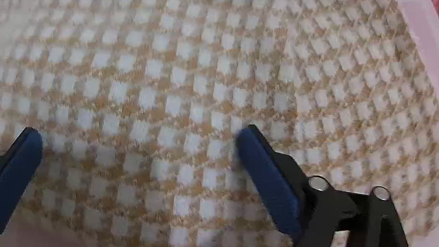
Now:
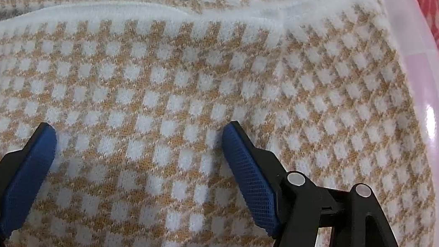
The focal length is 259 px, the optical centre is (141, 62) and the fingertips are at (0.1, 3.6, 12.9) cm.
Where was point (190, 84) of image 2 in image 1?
out of view
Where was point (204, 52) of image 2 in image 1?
out of view
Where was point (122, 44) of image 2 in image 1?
out of view
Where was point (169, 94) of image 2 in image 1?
[188, 2]
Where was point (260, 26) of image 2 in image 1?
out of view
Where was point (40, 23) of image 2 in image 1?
out of view
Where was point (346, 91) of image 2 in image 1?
[346, 14]
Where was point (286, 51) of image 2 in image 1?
out of view
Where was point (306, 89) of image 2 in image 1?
[309, 8]
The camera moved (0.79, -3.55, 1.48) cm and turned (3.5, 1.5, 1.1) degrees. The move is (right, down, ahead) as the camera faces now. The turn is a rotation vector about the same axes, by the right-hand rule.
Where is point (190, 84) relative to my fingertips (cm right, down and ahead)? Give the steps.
In image 1: out of view, so can't triangulate
Depth: about 11.9 cm
Right of the camera = (x - centre x) * depth / focal length = (190 - 141) * 11.9 / 259 = 2.3 cm
Down from the camera = (y - centre y) * depth / focal length = (84 - 62) * 11.9 / 259 = 1.0 cm
From the fingertips = (right, down, depth) - fingertips = (2.3, 1.0, 11.9) - (0.1, 3.6, 12.9) = (2.2, -2.6, -1.0) cm
Between the fingers? no
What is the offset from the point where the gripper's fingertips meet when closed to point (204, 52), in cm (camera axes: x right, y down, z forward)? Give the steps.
In image 1: out of view, so can't triangulate
Depth: about 11.7 cm
Right of the camera = (x - centre x) * depth / focal length = (204 - 141) * 11.7 / 259 = 2.8 cm
Down from the camera = (y - centre y) * depth / focal length = (52 - 62) * 11.7 / 259 = -0.5 cm
From the fingertips = (right, down, depth) - fingertips = (2.8, -0.5, 11.7) - (0.1, 3.6, 12.9) = (2.7, -4.1, -1.2) cm
Between the fingers? no
